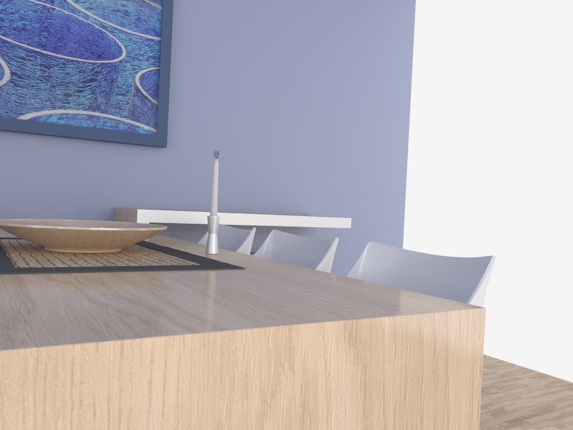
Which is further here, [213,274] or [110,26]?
[110,26]

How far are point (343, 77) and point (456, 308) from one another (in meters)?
2.96

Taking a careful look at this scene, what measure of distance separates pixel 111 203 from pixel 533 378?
2539mm

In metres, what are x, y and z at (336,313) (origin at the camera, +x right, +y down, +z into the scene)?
(0.08, 0.15, 0.80)

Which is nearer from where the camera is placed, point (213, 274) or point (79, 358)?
point (79, 358)

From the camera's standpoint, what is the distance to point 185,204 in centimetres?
306

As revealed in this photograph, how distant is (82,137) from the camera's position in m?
2.68

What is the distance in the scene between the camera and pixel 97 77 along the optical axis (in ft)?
8.90

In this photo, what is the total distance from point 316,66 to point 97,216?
175 centimetres

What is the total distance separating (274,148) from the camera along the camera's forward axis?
3364 millimetres

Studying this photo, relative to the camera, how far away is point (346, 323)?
0.75 meters

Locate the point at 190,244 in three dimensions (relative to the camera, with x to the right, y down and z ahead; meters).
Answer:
(-0.38, 0.12, 2.03)

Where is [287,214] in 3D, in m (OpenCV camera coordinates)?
(0.01, -0.01, 3.43)

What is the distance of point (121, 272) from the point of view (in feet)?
3.72

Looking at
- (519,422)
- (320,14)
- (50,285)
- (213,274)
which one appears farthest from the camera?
(320,14)

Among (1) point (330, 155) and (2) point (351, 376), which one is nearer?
(2) point (351, 376)

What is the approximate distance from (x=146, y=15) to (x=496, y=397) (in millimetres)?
2712

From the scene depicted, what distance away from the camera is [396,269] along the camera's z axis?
1481mm

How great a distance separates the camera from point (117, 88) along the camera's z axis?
277cm

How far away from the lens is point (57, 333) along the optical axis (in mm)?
598

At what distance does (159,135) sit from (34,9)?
0.85m

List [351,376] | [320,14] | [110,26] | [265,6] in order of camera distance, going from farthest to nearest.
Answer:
[320,14] > [265,6] > [110,26] > [351,376]

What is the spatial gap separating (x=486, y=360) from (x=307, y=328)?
112 inches
